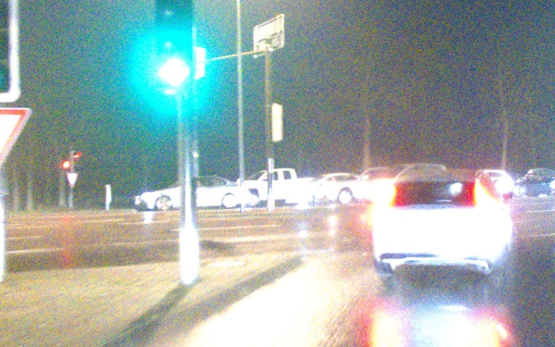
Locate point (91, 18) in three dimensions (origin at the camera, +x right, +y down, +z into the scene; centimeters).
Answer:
(-222, -176, 970)

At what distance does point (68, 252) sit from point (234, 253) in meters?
3.24

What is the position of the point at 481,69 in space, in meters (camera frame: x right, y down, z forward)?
(13.40, -6.53, 51.13)

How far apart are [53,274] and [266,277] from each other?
291 cm

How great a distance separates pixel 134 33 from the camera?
9.80m

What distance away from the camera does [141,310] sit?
8137mm

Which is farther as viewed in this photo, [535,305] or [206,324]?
[535,305]

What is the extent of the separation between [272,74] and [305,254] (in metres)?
12.8

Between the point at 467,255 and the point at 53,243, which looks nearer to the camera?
the point at 467,255

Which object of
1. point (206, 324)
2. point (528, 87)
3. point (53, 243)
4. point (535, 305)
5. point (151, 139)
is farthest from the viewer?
point (151, 139)

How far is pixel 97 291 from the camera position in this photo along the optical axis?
373 inches

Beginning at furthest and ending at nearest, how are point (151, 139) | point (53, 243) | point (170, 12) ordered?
point (151, 139) > point (53, 243) > point (170, 12)

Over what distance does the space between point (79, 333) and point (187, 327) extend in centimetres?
101

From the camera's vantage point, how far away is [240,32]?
2575 centimetres

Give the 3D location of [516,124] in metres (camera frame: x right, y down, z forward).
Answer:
(16.09, -3.12, 52.11)

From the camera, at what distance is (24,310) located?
825 centimetres

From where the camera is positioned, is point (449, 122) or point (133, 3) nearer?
point (133, 3)

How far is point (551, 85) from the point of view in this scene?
2445 inches

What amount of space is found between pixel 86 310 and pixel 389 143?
52.7 m

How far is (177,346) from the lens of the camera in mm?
7076

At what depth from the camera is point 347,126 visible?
46.0 metres

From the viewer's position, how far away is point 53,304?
871cm

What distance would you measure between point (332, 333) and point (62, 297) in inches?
132
